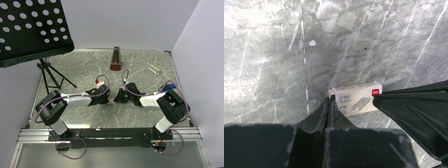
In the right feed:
**is the tiny whitish box at [358, 101] left of the jaws**
No.

